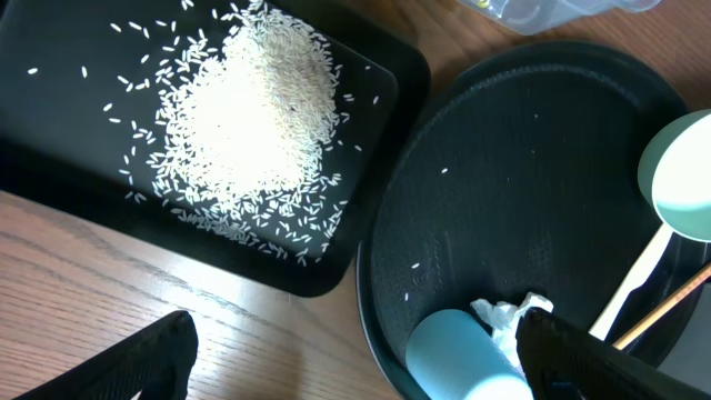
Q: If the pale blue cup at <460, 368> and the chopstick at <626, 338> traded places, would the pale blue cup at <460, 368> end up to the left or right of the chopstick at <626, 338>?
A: right
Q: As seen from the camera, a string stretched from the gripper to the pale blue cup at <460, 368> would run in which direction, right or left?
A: right
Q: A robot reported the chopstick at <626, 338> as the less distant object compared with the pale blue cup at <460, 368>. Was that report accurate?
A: no
